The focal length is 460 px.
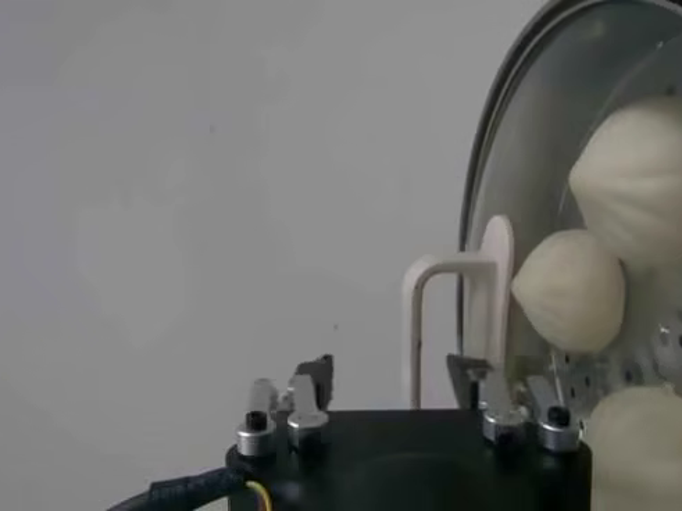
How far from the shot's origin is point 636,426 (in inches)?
7.50

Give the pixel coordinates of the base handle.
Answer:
[413, 331]

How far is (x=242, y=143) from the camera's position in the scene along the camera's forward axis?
1.676 feet

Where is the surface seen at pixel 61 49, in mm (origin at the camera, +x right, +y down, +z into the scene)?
(-297, -220, 504)

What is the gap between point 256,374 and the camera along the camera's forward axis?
552mm

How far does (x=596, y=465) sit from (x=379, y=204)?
0.36m

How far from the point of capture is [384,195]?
51.8cm

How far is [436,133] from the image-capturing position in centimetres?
50.4

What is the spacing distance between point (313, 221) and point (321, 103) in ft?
0.42

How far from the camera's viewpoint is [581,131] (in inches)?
10.44

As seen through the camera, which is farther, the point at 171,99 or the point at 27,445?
the point at 27,445

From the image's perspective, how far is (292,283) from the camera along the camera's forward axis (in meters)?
0.53

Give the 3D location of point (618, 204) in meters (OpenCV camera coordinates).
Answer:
(0.117, -0.021, 0.184)

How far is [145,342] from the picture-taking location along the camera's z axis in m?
0.55

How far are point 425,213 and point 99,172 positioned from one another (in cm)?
36.7

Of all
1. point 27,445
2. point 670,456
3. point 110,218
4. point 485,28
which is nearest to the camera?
point 670,456

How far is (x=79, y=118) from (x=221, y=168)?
0.530 ft

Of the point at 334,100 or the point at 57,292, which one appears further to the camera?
the point at 57,292
